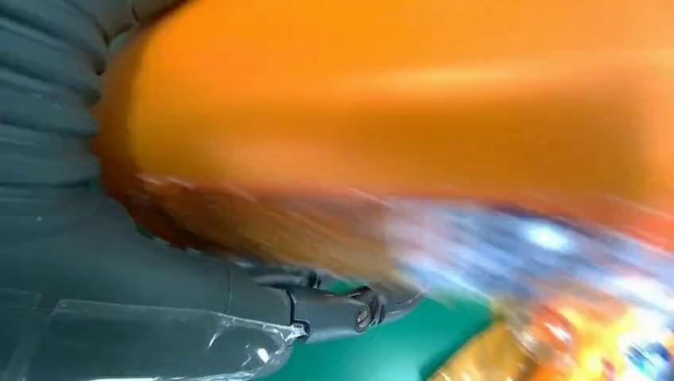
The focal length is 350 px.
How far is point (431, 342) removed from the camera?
1.048ft

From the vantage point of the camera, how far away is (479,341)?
352 millimetres

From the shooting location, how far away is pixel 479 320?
34.6cm

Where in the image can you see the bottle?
[397, 102]

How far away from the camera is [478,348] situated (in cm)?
35.0

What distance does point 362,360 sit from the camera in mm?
285
